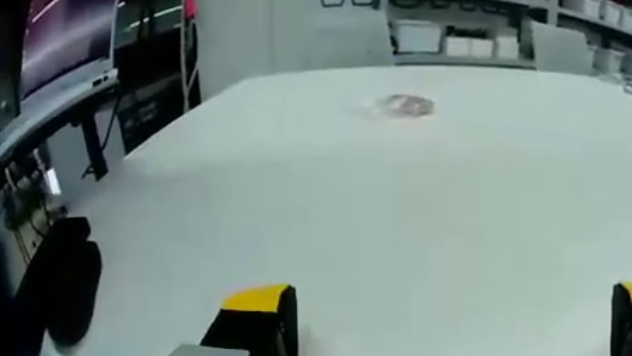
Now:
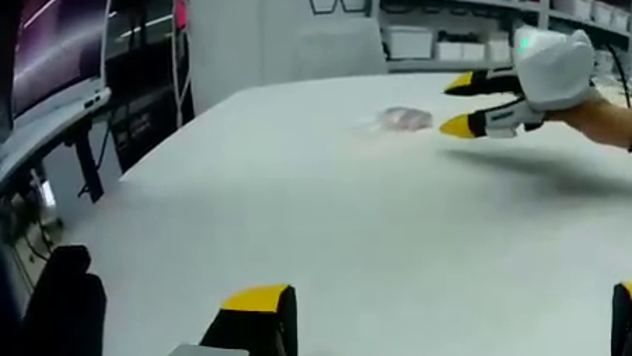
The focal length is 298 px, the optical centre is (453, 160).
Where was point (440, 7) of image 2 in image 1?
[449, 2]
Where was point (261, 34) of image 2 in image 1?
[269, 25]
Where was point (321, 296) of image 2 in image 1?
[309, 264]
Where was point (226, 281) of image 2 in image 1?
[219, 248]
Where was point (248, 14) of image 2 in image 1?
[257, 6]
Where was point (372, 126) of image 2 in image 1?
[374, 112]
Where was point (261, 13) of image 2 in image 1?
[270, 4]
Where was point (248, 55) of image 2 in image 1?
[256, 46]
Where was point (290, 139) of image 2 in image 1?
[293, 123]
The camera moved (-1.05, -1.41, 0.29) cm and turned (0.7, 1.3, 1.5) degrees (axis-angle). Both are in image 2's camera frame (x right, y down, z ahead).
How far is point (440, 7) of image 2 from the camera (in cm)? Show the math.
Same point in image 1: (449, 2)
Lens distortion: too large to triangulate
Estimated depth ≈ 267.0 cm
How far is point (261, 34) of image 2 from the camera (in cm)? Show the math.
Same point in image 1: (269, 25)
Lens distortion: too large to triangulate
Estimated depth ≈ 197.5 cm
